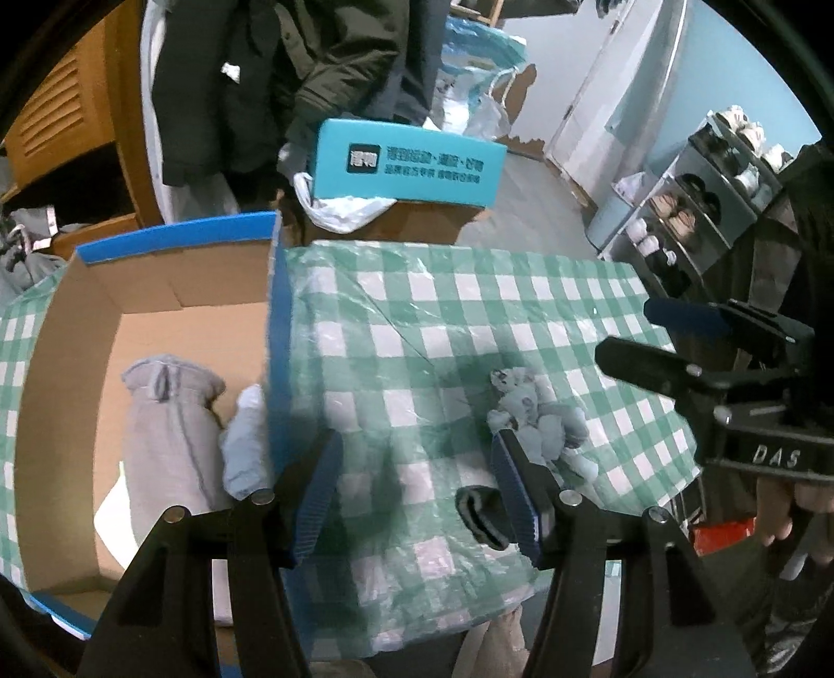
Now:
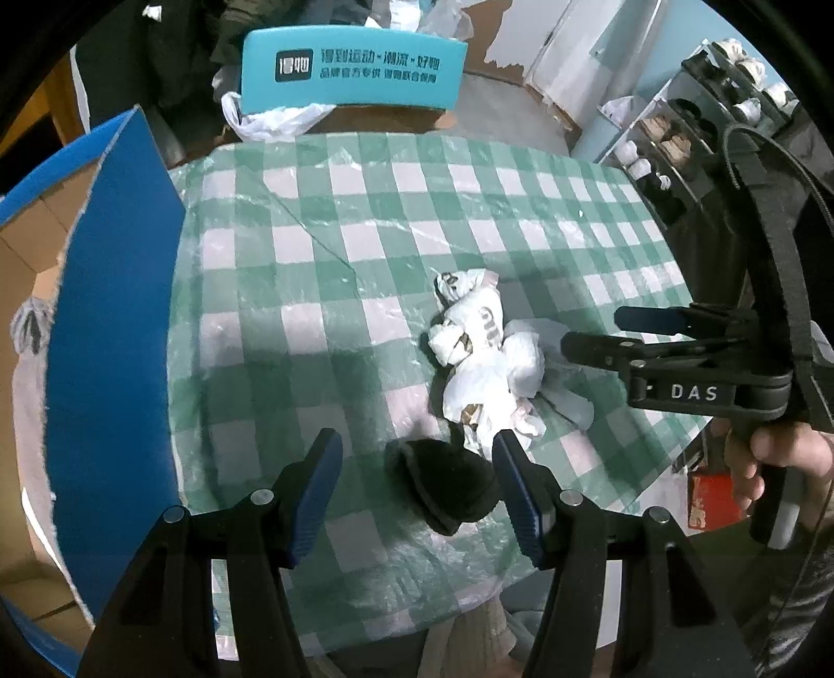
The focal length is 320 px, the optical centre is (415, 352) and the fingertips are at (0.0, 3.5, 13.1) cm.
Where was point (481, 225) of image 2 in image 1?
[520, 328]
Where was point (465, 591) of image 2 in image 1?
[508, 594]
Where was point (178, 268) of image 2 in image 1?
[294, 349]
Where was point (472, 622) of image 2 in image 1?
[499, 636]
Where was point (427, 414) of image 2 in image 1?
[485, 471]
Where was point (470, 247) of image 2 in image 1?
[512, 347]
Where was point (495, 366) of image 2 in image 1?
[532, 438]
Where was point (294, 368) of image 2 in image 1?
[394, 436]
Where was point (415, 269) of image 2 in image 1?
[474, 366]
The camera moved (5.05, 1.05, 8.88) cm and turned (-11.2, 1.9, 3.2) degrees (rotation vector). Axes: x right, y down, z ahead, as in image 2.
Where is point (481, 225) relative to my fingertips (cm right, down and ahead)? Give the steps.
In image 1: (520, 328)
Lens distortion: too large to triangulate
Depth by eye ≈ 27.9 cm
Right of the camera ≈ 6.2 cm
Down from the camera ≈ -11.9 cm
From the fingertips = (right, down, depth) − fingertips = (6.2, -11.9, 27.9) − (0.0, 3.5, 13.1) = (6.2, -15.4, 14.8) cm
Between the fingers? no
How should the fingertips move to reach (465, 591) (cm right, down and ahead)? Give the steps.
In image 1: (508, 594)
Lens distortion: too large to triangulate
Depth by eye ≈ 15.4 cm
Right of the camera ≈ 3.1 cm
Down from the camera ≈ 14.7 cm
From the fingertips = (right, down, depth) − fingertips = (3.1, 14.7, 15.4) − (0.0, 3.5, 13.1) = (3.1, 11.2, 2.3) cm
Between the fingers? no
